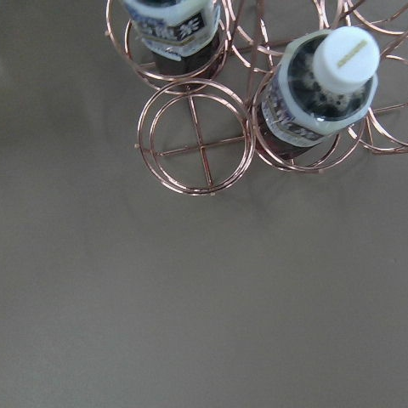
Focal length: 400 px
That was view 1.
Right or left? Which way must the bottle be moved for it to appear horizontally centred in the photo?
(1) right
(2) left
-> 2
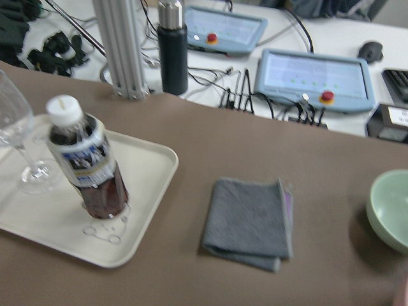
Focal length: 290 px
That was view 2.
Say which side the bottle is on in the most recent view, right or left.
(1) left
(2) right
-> 1
